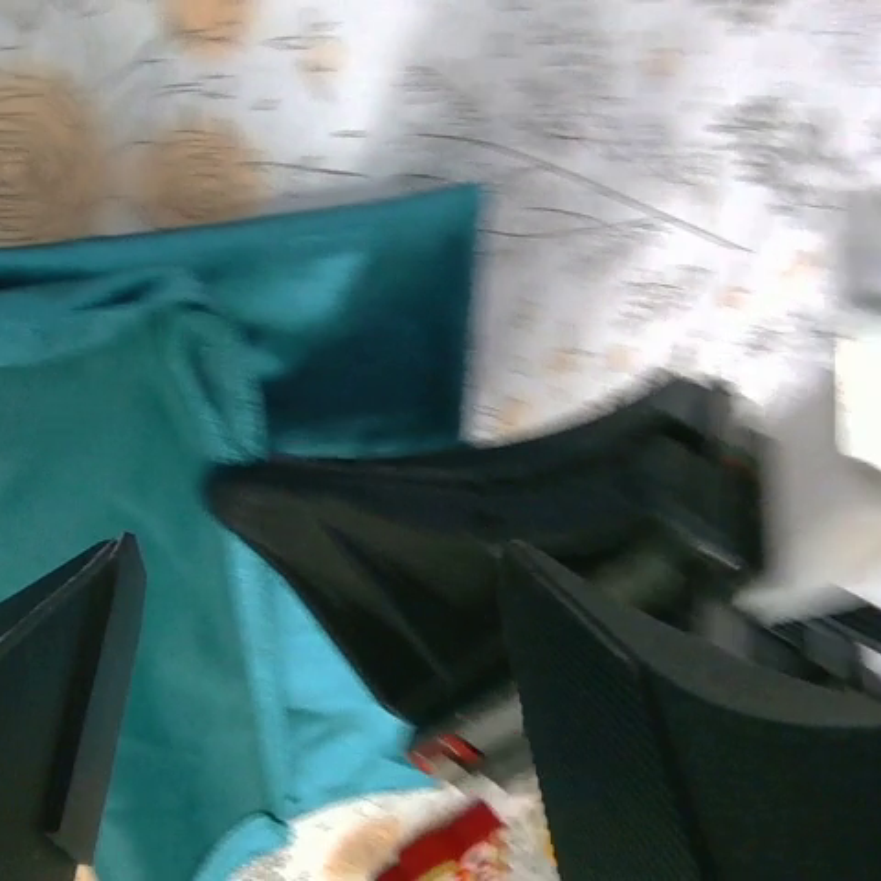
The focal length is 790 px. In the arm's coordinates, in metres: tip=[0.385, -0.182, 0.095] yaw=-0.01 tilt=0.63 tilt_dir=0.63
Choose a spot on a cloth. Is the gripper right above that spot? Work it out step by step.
Cloth: pixel (98, 366)
Where the gripper would land: (184, 410)
Gap right in the image ≈ -0.020 m
Gap up in the image ≈ 0.016 m
Image right, in the arm's axes = (cos(yaw), sin(yaw)) = (cos(-0.01), sin(-0.01)) = (1.000, -0.010)
Image up, in the arm's axes = (-sin(yaw), cos(yaw)) = (0.010, 1.000)
Move = gap right × image right + gap up × image up = -0.020 × (1.000, -0.010) + 0.016 × (0.010, 1.000) = (-0.020, 0.016) m
New position = tip + move = (0.385, -0.182) + (-0.020, 0.016) = (0.365, -0.166) m
Distance to move = √((-0.020)² + 0.016²) = 0.026 m
Lined up (within 0.02 m)? 0.026 ≥ 0.02, so no
